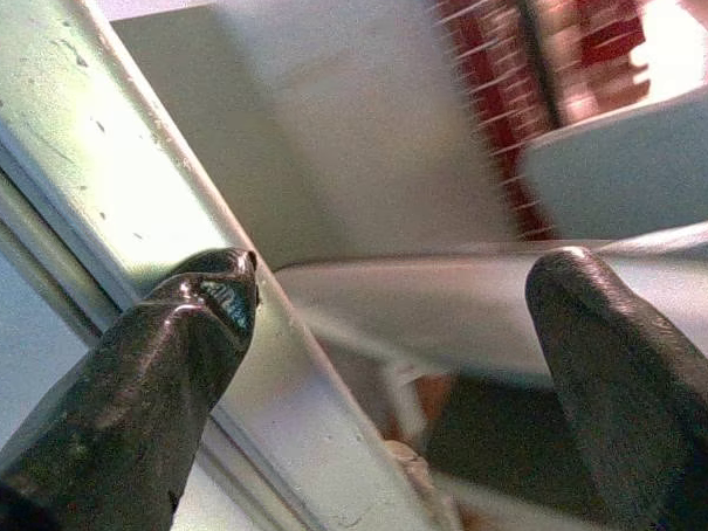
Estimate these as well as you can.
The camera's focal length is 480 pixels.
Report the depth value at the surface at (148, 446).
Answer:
Approx. 2.5 inches.
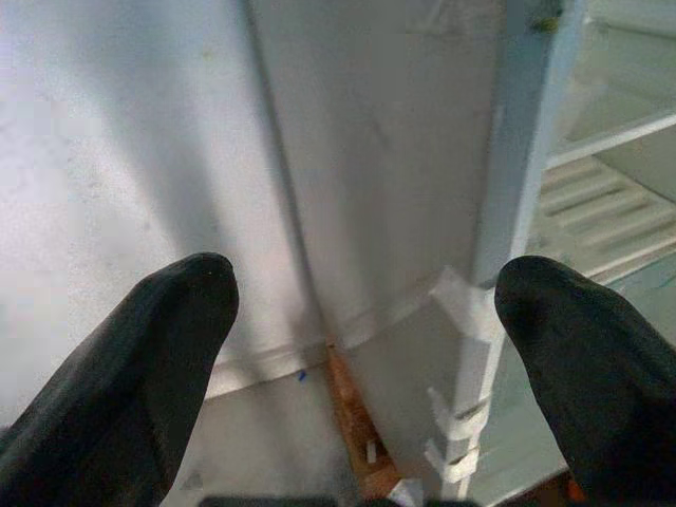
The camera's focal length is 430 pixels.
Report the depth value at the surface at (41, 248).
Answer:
Approx. 23.9 inches.
